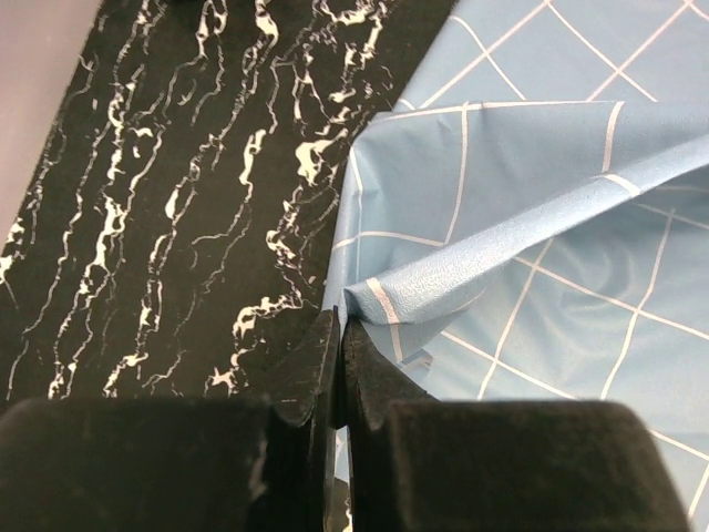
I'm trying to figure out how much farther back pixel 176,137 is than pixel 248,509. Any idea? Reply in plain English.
The front-to-back separation from pixel 248,509 back to pixel 176,137 is 36.0 cm.

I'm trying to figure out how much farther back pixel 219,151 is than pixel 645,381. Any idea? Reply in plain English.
The front-to-back separation from pixel 645,381 back to pixel 219,151 is 6.7 cm.

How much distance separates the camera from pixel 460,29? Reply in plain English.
In this image, the depth of pixel 460,29 is roughly 36.0 cm.

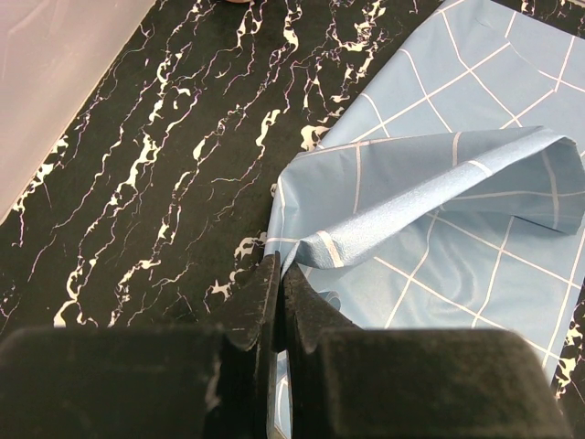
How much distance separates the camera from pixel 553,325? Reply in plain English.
In this image, the depth of pixel 553,325 is roughly 36.9 cm.

